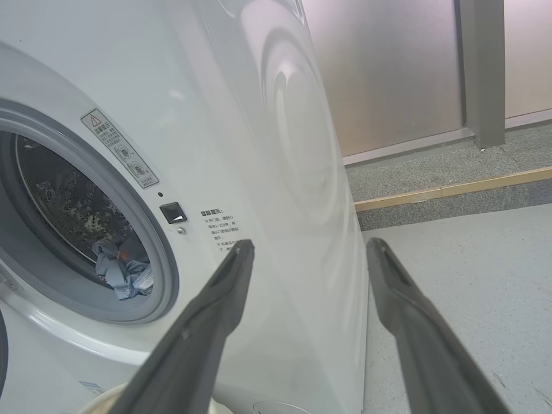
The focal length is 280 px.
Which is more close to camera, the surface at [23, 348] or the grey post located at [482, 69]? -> the surface at [23, 348]
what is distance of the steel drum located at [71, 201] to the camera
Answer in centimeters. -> ~52.6 centimeters
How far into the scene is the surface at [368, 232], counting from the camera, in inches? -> ~37.3 inches
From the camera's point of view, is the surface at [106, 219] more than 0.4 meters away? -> yes
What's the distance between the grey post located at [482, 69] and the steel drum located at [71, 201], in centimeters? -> ~115.8 centimeters
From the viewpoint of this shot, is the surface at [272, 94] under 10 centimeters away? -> no
